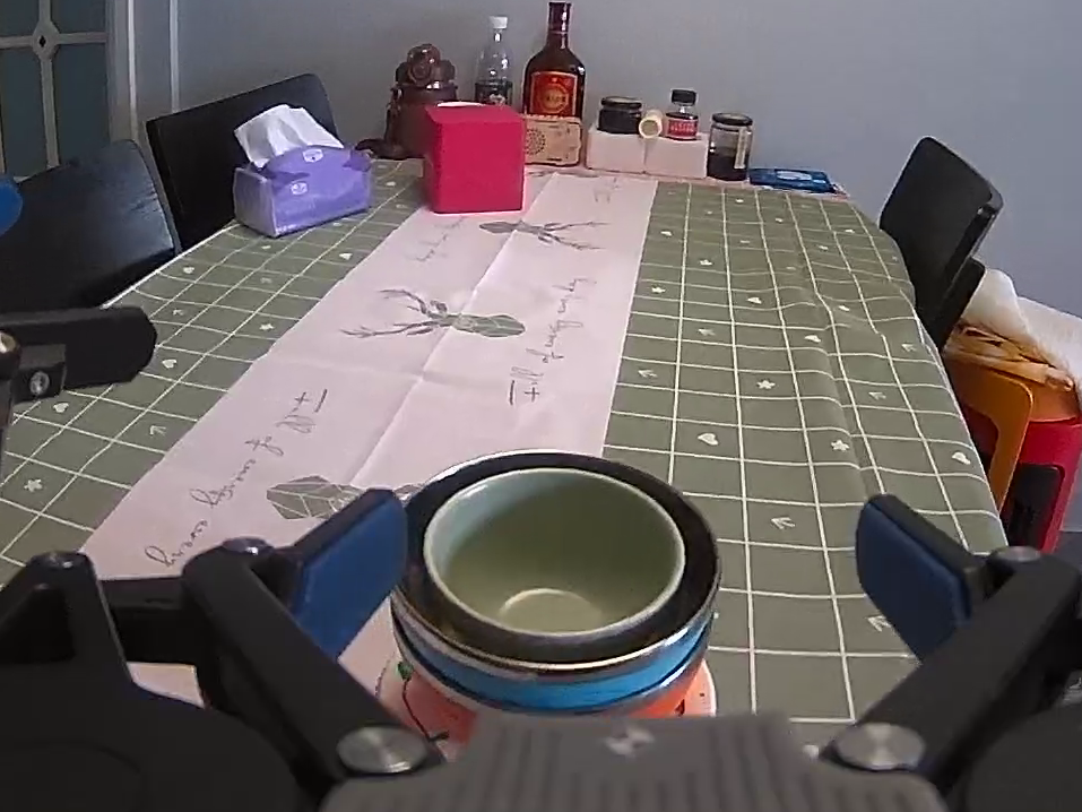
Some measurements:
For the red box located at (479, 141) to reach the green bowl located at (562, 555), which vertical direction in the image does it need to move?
Down.
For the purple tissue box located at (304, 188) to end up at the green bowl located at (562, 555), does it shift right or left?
Right.
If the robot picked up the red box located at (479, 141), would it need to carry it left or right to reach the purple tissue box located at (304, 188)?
Left.
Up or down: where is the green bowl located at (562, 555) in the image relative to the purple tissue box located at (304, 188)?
Down.
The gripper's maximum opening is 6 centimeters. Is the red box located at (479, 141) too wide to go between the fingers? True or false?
True.
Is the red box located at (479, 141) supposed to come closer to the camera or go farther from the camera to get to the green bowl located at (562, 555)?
Closer.
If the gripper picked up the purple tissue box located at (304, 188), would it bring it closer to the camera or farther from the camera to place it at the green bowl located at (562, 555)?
Closer.
